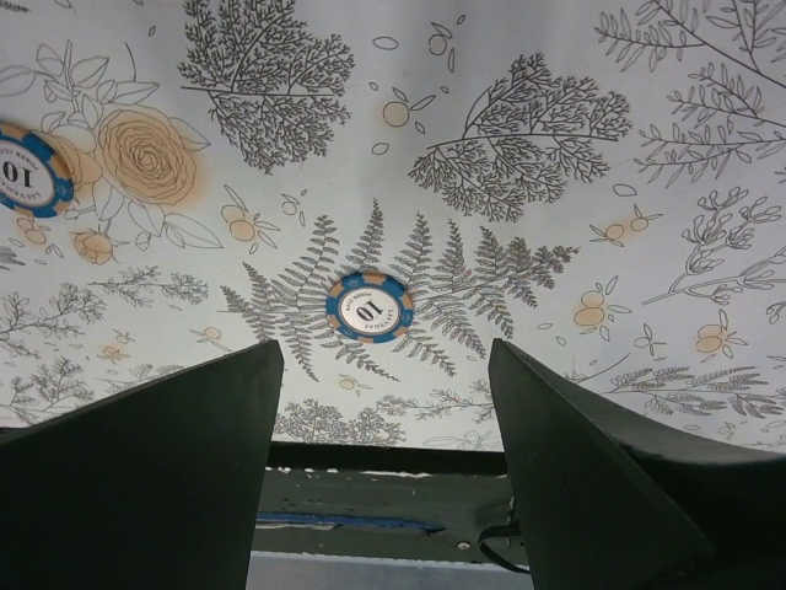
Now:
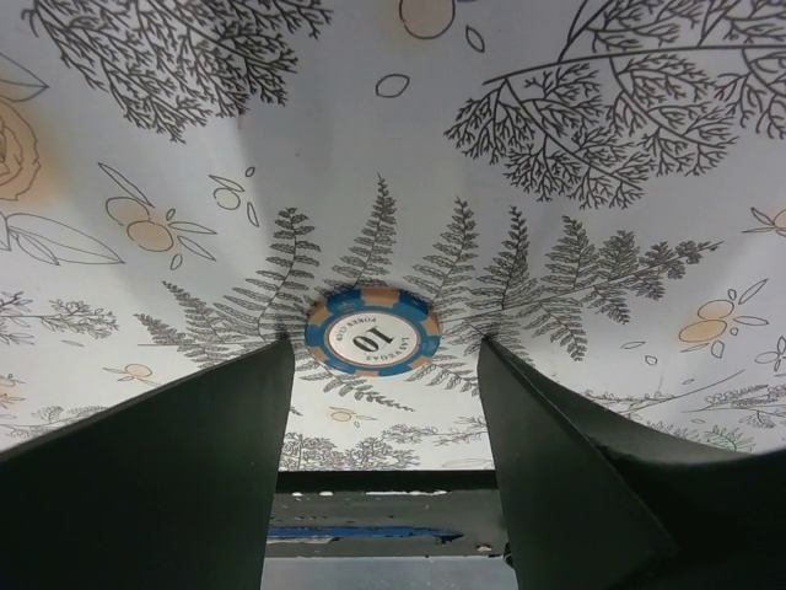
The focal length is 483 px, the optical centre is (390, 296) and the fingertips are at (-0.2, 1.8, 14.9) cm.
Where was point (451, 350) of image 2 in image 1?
[422, 325]
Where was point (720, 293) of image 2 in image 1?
[591, 285]
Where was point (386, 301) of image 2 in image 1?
[378, 280]
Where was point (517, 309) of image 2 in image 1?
[462, 292]
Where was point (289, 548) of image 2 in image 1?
[296, 537]
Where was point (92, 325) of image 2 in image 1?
[192, 293]
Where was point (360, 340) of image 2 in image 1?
[361, 310]
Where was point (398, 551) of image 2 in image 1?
[390, 547]
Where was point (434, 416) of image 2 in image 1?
[414, 387]
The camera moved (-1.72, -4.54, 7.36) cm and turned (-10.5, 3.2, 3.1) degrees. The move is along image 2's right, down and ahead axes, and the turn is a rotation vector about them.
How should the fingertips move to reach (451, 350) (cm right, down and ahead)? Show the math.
Same point in image 1: (422, 325)
Lens distortion: small
Corrected for the turn = (422, 325) rotated by (10.5, -3.2, -3.1) degrees = (394, 235)
Parallax in y = 235 − 350 = -115 px
Pixels from centre = 235 − 296 = -61 px
Depth = (focal length × move down − pixels from centre × move ahead) ÷ parallax = (483 × (-4.54) − (-61) × 7.36) ÷ (-115) = (-2192.82 − (-448.96)) ÷ (-115) = -1743.86 ÷ (-115) = 15.2 cm
Right of the camera = (x − centre x) × depth ÷ focal length = (451 − 390) × 15.2 ÷ 483 = 1.9 cm
Down from the camera = (y − centre y) × depth ÷ focal length = (350 − 296) × 15.2 ÷ 483 = 1.7 cm
From the fingertips = (right, down, depth) − fingertips = (1.9, 1.7, 15.2) − (-0.2, 1.8, 14.9) = (2.1, -0.1, 0.3) cm
Between the fingers? maybe
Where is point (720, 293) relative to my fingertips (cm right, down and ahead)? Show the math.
Same point in image 1: (591, 285)
Lens distortion: small
Corrected for the turn = (591, 285) rotated by (10.5, -3.2, -3.1) degrees = (561, 186)
Parallax in x = 561 − 720 = -159 px
Pixels from centre = 561 − 390 = 171 px
Depth = (focal length × move right − pixels from centre × move ahead) ÷ parallax = (483 × (-1.72) − 171 × 7.36) ÷ (-159) = (-830.76 − 1258.56) ÷ (-159) = -2089.32 ÷ (-159) = 13.1 cm
Right of the camera ≈ 9.1 cm
Down from the camera ≈ -0.1 cm
From the fingertips = (right, down, depth) − fingertips = (9.1, -0.1, 13.1) − (-0.2, 1.8, 14.9) = (9.3, -1.9, -1.8) cm
Between the fingers? no
